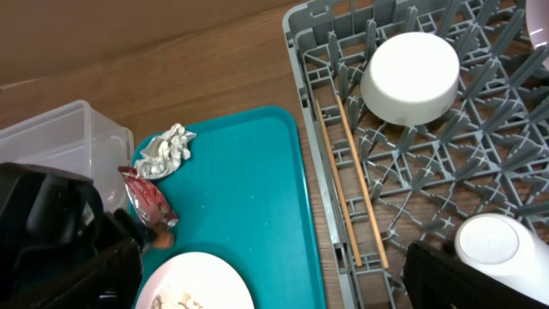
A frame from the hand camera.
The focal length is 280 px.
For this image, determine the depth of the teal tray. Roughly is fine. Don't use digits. forty-four centimetres
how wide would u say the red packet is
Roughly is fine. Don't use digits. five centimetres
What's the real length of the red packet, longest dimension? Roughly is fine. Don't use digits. thirteen centimetres
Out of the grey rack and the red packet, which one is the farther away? the red packet
